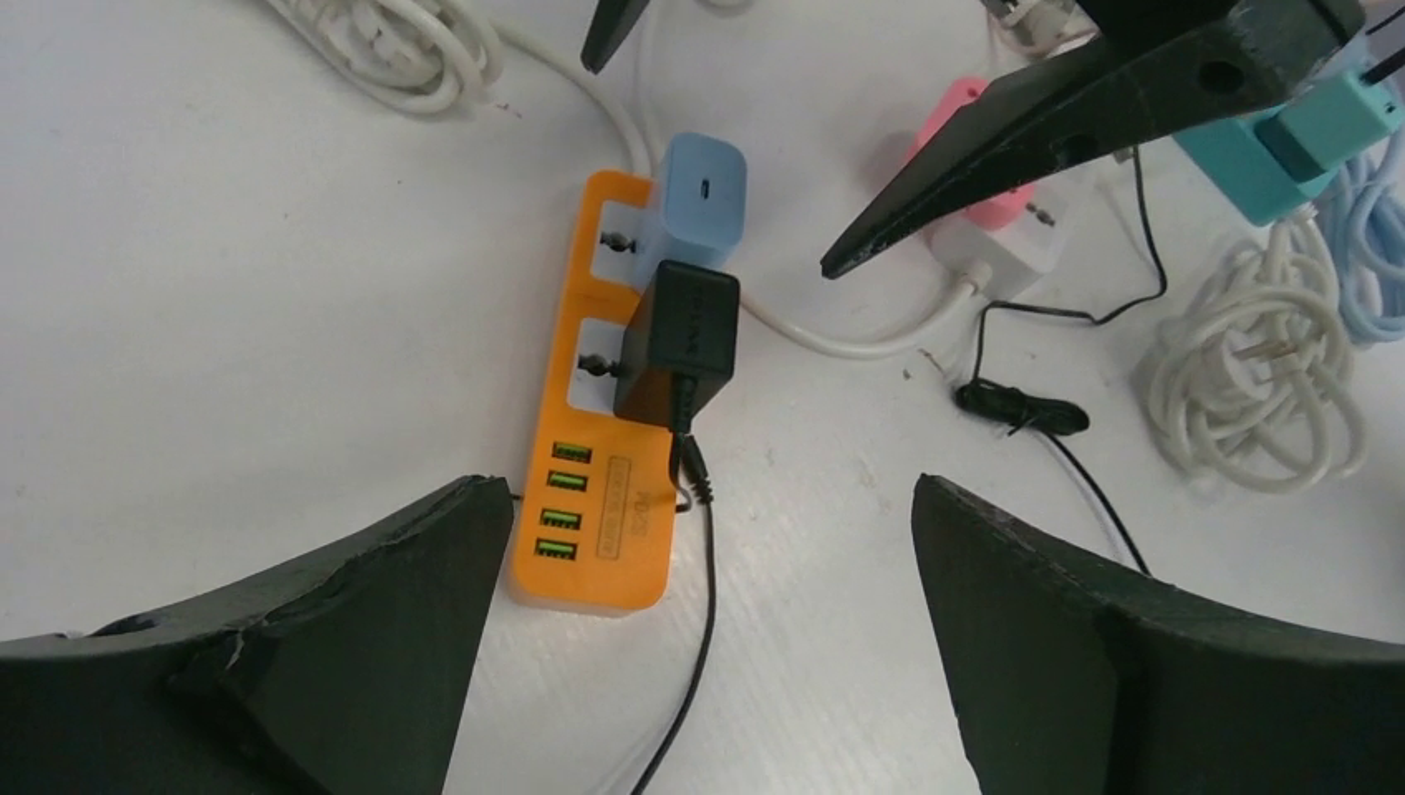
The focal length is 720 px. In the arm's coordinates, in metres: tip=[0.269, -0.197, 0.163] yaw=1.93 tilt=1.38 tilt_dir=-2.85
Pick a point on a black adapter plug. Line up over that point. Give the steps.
Black adapter plug: at (678, 340)
Where the gripper would land: (621, 593)
Offset right in the picture ≈ 0.002 m
Offset up in the picture ≈ 0.058 m
Picture right, in the arm's axes = (cos(yaw), sin(yaw)) = (cos(1.93), sin(1.93)) = (-0.352, 0.936)
Picture up, in the arm's axes = (-sin(yaw), cos(yaw)) = (-0.936, -0.352)
Move = offset right × picture right + offset up × picture up = 0.002 × (-0.352, 0.936) + 0.058 × (-0.936, -0.352) = (-0.055, -0.019) m
Goal = tip + move = (0.269, -0.197) + (-0.055, -0.019) = (0.214, -0.216) m
Length of the move = √((-0.055)² + (-0.019)²) = 0.058 m
Lined up before moving (within 0.02 m)? 0.058 ≥ 0.02, so no
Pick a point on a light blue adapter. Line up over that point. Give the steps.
Light blue adapter: at (706, 191)
Where the gripper would land: (621, 593)
Offset right in the picture ≈ 0.010 m
Offset up in the picture ≈ 0.117 m
Picture right, in the arm's axes = (cos(yaw), sin(yaw)) = (cos(1.93), sin(1.93)) = (-0.352, 0.936)
Picture up, in the arm's axes = (-sin(yaw), cos(yaw)) = (-0.936, -0.352)
Move = offset right × picture right + offset up × picture up = 0.010 × (-0.352, 0.936) + 0.117 × (-0.936, -0.352) = (-0.113, -0.032) m
Goal = tip + move = (0.269, -0.197) + (-0.113, -0.032) = (0.156, -0.229) m
Length of the move = √((-0.113)² + (-0.032)²) = 0.117 m
Lined up before moving (within 0.02 m)? 0.117 ≥ 0.02, so no
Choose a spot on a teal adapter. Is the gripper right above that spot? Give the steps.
Teal adapter: at (1308, 139)
Where the gripper would land: (621, 593)
Offset right in the picture ≈ 0.345 m
Offset up in the picture ≈ 0.252 m
Picture right, in the arm's axes = (cos(yaw), sin(yaw)) = (cos(1.93), sin(1.93)) = (-0.352, 0.936)
Picture up, in the arm's axes = (-sin(yaw), cos(yaw)) = (-0.936, -0.352)
Move = offset right × picture right + offset up × picture up = 0.345 × (-0.352, 0.936) + 0.252 × (-0.936, -0.352) = (-0.357, 0.234) m
Goal = tip + move = (0.269, -0.197) + (-0.357, 0.234) = (-0.088, 0.037) m
Length of the move = √((-0.357)² + 0.234²) = 0.427 m
Lined up (within 0.02 m)? 0.427 ≥ 0.02, so no
